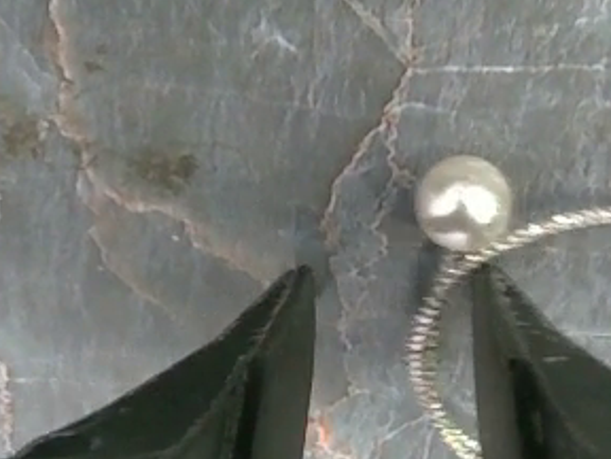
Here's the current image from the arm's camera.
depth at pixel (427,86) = 5.2 inches
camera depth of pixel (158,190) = 5.9 inches
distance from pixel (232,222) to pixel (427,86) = 1.7 inches
